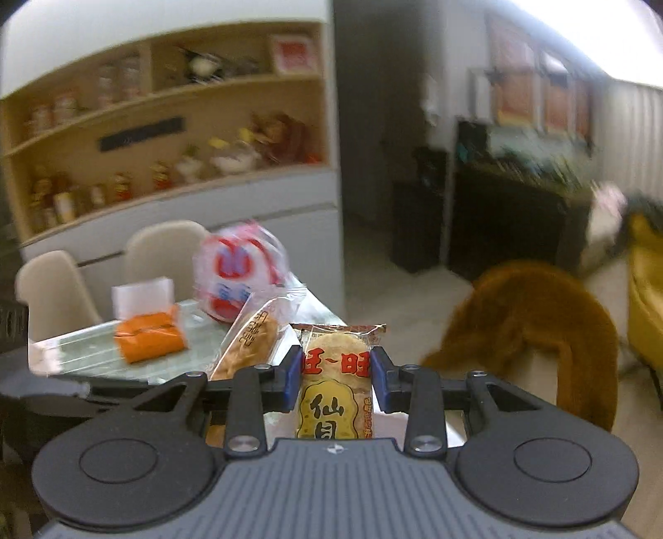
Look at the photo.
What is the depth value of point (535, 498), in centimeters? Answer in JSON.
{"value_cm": 3.4}

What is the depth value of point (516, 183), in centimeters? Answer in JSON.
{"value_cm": 164.3}

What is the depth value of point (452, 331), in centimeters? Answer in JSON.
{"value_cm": 75.9}

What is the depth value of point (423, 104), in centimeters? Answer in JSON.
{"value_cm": 208.2}

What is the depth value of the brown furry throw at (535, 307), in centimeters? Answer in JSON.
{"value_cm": 57.2}

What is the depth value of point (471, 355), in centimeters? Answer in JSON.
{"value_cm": 69.5}

